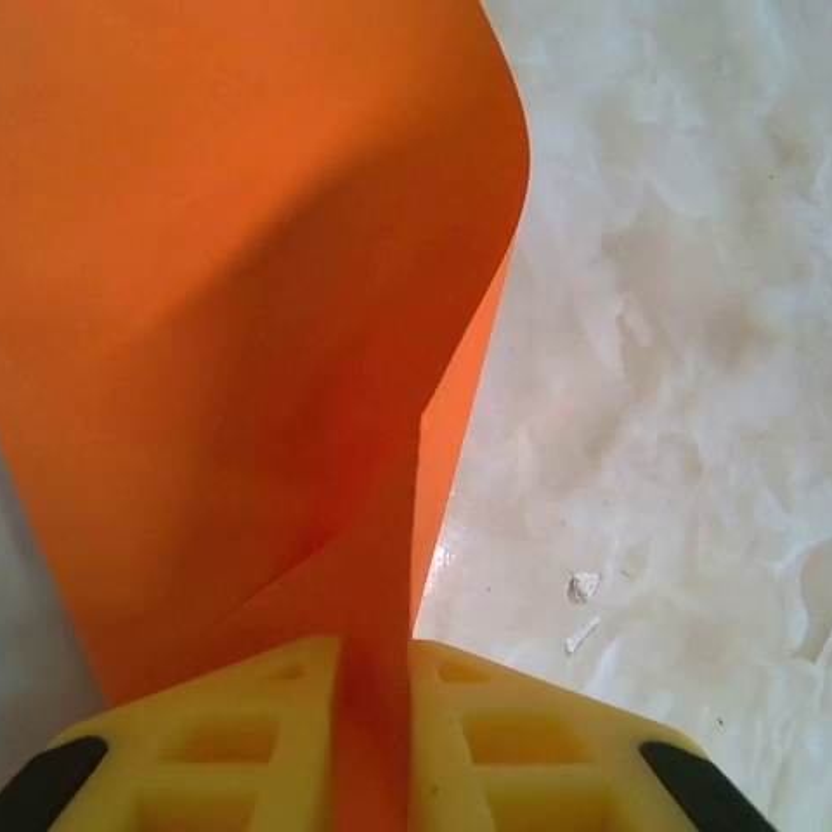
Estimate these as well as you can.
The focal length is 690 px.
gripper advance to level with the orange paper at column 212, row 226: 4.0 cm
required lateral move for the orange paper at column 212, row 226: Left
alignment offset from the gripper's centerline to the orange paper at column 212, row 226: 2.6 cm to the left / 5.3 cm up
